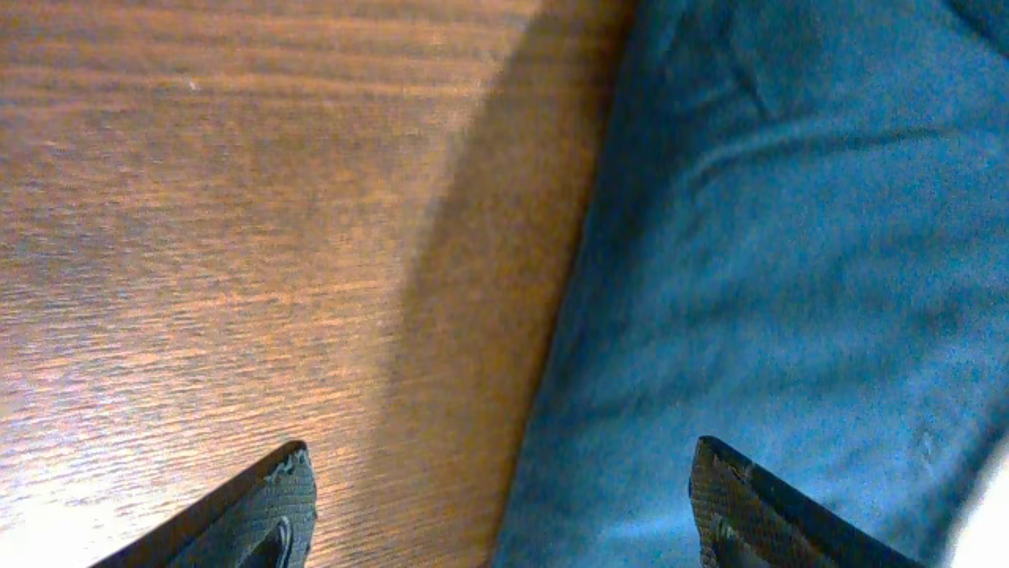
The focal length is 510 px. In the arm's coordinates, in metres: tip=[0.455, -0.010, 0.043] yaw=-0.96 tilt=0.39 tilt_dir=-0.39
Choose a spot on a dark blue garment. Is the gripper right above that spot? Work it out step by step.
Dark blue garment: pixel (782, 324)
Where the gripper would land: (437, 352)
Offset right in the image ≈ 0.131 m
Offset up in the image ≈ -0.004 m
Image right, in the arm's axes = (cos(yaw), sin(yaw)) = (cos(-0.96), sin(-0.96)) = (0.574, -0.819)
Image up, in the arm's axes = (-sin(yaw), cos(yaw)) = (0.819, 0.574)
Move = offset right × image right + offset up × image up = 0.131 × (0.574, -0.819) + (-0.004) × (0.819, 0.574) = (0.072, -0.110) m
New position = tip + move = (0.455, -0.010) + (0.072, -0.110) = (0.527, -0.120) m
Distance to move = √(0.072² + (-0.110)²) = 0.131 m
Lined up (within 0.02 m)? 0.131 ≥ 0.02, so no
